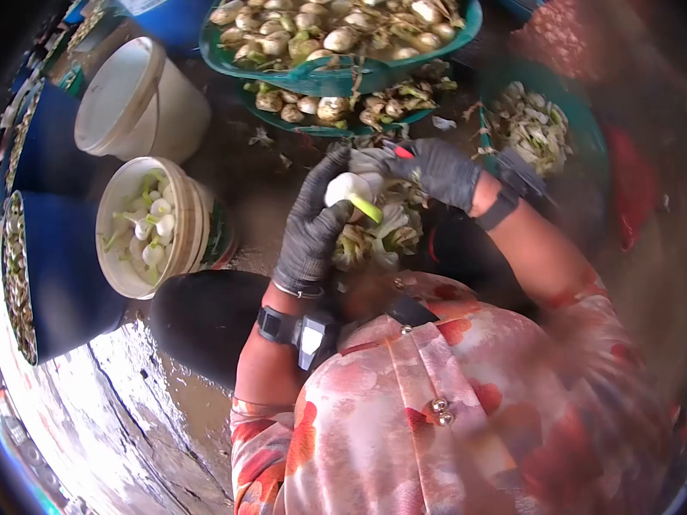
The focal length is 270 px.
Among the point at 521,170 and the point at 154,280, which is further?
the point at 154,280

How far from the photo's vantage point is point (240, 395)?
0.278 metres

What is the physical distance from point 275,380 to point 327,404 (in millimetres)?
107

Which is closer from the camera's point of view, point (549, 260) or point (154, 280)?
point (549, 260)

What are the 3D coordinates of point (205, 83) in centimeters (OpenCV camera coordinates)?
(-48.5, -60.1, 67.2)

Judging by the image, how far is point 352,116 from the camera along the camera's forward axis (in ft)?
1.681

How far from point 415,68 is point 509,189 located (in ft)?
1.270

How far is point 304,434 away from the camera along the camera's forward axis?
0.620ft

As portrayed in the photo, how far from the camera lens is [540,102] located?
0.555 metres

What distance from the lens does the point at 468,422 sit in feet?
0.447

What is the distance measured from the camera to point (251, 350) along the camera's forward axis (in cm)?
29.2

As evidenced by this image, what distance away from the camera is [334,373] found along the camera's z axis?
22.1 cm

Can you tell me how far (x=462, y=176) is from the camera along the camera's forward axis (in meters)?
0.251

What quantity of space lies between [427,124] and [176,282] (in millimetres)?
756

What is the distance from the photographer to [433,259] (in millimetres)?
627

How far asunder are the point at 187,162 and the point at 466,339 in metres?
0.899

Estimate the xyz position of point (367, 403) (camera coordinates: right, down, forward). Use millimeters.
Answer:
(17, 114, 184)

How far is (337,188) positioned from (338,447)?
0.247m

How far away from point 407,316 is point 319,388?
124mm

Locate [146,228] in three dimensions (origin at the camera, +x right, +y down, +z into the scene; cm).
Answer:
(-41.9, -6.3, 44.2)
